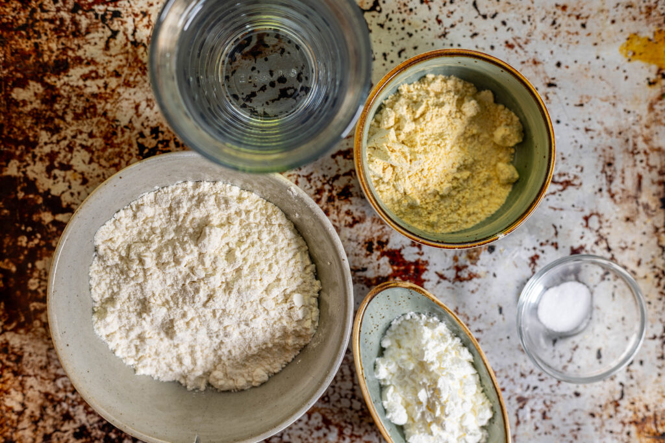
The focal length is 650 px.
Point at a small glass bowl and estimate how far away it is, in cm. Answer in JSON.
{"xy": [594, 332], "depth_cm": 37.4}
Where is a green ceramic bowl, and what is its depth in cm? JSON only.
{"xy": [525, 150], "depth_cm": 34.2}
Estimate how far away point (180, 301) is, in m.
0.320
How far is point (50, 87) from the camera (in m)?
0.343
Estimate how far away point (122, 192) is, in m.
0.319
